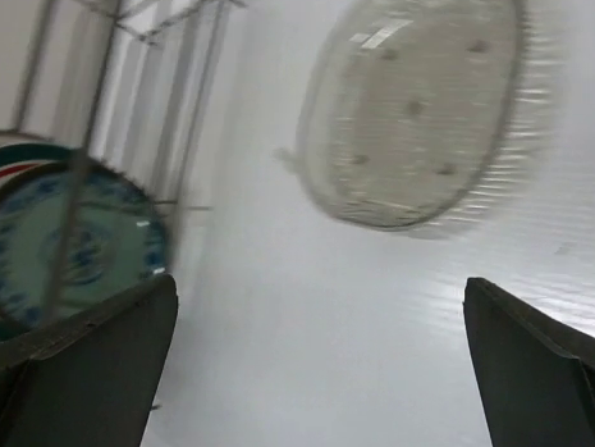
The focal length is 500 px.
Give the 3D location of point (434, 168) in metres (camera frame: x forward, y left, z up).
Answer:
(0.255, -0.071, 0.028)

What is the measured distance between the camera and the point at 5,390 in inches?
3.02

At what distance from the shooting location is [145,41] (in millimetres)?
632

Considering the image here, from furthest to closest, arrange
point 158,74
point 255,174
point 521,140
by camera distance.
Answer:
1. point 158,74
2. point 255,174
3. point 521,140

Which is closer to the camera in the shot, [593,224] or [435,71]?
[593,224]

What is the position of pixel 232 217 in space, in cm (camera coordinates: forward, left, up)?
(39.8, 5.0, 0.5)

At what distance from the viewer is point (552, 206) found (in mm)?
204

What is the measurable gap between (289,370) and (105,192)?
0.772 ft

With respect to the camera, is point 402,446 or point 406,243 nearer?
point 402,446

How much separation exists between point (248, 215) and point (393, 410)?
187mm

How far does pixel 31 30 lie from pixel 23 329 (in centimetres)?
52.3

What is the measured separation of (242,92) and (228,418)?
0.26m

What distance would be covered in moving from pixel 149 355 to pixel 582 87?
0.647 feet

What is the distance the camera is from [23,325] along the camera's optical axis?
42.3 cm

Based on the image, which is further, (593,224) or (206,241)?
(206,241)

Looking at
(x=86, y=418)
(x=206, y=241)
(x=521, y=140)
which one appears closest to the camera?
(x=86, y=418)

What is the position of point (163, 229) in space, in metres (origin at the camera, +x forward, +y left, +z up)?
(0.451, 0.117, -0.006)

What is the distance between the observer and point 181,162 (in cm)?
48.9

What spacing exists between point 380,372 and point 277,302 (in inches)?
3.87

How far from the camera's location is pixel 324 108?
13.24 inches

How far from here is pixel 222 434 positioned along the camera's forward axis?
13.84 inches

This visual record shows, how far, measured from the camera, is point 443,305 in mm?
236

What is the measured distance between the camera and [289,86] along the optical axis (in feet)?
1.23
